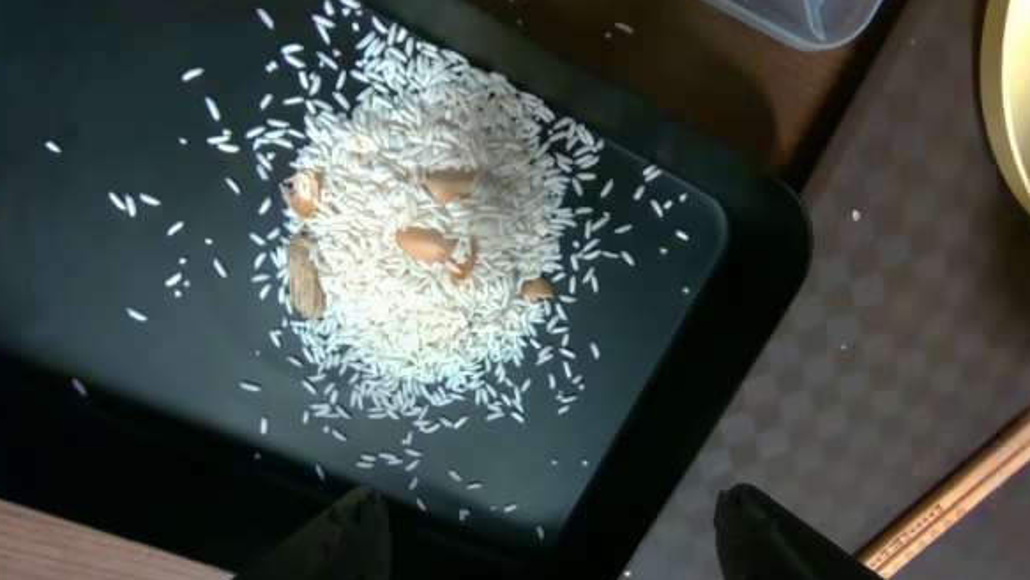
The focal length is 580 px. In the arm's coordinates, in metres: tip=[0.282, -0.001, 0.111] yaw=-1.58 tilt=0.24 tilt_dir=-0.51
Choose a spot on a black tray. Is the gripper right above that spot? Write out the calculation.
Black tray: at (98, 457)
Spot straight below the gripper: (509, 329)
Offset right in the picture: about -0.139 m
Offset up in the picture: about -0.039 m
Picture right, in the arm's axes = (cos(yaw), sin(yaw)) = (cos(-1.58), sin(-1.58)) = (-0.009, -1.000)
Picture up, in the arm's axes = (-sin(yaw), cos(yaw)) = (1.000, -0.009)
Move = offset right * picture right + offset up * picture up = -0.139 * (-0.009, -1.000) + (-0.039) * (1.000, -0.009) = (-0.038, 0.139) m
Goal = tip + move = (0.282, -0.001) + (-0.038, 0.139) = (0.244, 0.138) m
Length of the move = sqrt((-0.038)^2 + 0.139^2) = 0.144 m
Lined up (within 0.02 m)? 0.144 >= 0.02, so no
